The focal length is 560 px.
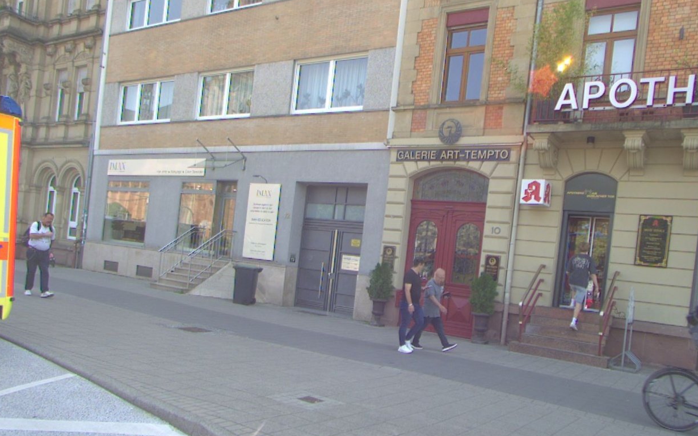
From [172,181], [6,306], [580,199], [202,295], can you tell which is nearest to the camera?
[6,306]

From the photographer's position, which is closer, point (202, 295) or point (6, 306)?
point (6, 306)

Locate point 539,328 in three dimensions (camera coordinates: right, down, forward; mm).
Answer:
(3945, 2186, 11238)

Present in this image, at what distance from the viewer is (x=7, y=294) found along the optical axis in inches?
256

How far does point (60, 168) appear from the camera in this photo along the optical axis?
23.9m

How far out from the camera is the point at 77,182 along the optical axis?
955 inches

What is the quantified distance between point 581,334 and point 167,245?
1407 cm

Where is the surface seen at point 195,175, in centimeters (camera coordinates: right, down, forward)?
(-509, -133, 1916)

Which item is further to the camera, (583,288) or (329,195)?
(329,195)

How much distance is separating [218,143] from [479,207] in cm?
928

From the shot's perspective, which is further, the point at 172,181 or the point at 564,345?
the point at 172,181

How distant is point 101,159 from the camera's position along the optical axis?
883 inches

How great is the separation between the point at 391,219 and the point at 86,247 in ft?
45.3

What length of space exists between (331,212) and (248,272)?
2929 millimetres

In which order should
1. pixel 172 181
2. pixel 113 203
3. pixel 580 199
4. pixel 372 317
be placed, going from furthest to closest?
1. pixel 113 203
2. pixel 172 181
3. pixel 372 317
4. pixel 580 199

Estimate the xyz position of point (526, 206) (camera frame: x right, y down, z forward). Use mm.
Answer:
(4024, -245, 12583)

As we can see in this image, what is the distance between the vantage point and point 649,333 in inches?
425

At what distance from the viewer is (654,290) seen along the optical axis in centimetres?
1089

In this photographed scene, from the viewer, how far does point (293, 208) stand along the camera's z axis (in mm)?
16609

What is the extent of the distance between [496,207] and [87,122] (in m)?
17.4

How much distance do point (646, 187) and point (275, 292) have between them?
10135 millimetres

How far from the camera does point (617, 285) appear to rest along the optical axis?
11292 millimetres

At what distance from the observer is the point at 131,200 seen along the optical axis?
30.5m
